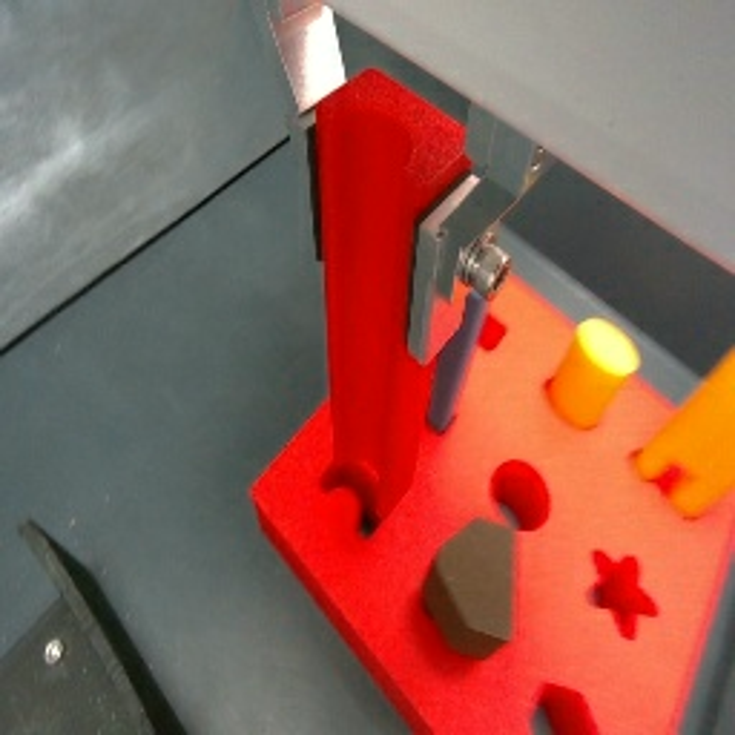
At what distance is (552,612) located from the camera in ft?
0.804

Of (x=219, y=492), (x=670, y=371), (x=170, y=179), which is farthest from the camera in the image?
(x=170, y=179)

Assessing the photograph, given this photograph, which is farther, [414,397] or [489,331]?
[489,331]

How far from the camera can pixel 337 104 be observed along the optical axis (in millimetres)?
131

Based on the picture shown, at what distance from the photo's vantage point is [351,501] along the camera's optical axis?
266 millimetres

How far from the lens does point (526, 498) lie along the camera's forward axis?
0.978 feet

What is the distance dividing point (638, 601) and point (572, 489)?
56mm

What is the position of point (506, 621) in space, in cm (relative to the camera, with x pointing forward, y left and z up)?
(19.4, -6.5, -8.3)

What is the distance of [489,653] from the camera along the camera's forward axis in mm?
210

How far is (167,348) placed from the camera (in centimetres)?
36.7

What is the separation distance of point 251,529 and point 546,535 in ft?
0.625

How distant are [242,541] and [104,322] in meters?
0.193

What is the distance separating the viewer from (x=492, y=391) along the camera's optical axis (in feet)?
1.002

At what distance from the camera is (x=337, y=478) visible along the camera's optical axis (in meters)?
0.278

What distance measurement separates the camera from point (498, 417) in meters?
0.297

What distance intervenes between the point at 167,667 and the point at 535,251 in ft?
1.316

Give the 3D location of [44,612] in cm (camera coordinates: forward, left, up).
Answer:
(27.7, 19.7, -11.5)

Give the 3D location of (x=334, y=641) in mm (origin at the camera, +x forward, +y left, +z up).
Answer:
(280, 15, -129)

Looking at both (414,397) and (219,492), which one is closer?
(414,397)

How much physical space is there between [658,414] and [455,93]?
0.284 meters

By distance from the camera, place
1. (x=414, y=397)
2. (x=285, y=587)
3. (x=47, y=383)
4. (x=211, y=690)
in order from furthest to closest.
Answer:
(x=47, y=383) > (x=285, y=587) > (x=211, y=690) > (x=414, y=397)

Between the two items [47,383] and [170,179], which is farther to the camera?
[170,179]

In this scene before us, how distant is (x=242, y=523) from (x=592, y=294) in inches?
13.51
